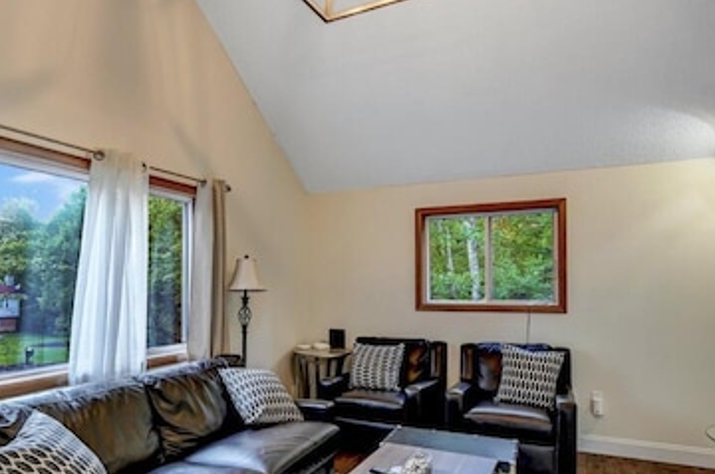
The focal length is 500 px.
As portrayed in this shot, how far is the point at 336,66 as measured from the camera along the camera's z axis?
399cm

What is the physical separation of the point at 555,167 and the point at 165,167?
3128 millimetres

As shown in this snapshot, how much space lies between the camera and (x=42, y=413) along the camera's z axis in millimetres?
2086

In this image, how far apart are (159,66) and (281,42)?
968mm

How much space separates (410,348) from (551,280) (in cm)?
133

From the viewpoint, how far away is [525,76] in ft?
12.4

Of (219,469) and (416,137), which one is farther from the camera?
(416,137)

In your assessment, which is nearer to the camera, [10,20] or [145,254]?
[10,20]

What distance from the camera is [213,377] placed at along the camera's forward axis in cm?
314

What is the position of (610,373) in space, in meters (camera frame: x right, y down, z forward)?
(2.01, 1.12, 4.21)

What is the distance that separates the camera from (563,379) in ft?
13.2

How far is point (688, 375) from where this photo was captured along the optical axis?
4018 mm

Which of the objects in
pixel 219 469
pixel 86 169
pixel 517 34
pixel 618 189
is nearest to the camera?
pixel 219 469

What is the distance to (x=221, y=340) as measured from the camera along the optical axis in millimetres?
3734

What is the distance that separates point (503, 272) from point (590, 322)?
0.80 meters

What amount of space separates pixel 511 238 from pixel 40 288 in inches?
146

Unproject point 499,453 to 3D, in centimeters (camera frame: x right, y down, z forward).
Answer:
(77, 121, 281)

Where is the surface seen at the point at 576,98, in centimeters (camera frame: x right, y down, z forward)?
(154, -97, 386)

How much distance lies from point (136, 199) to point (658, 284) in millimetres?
3909

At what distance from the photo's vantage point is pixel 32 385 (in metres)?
2.47

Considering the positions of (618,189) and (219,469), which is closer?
(219,469)

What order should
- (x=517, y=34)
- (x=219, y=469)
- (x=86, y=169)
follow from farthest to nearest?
(x=517, y=34) → (x=86, y=169) → (x=219, y=469)

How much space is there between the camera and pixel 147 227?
3.26m
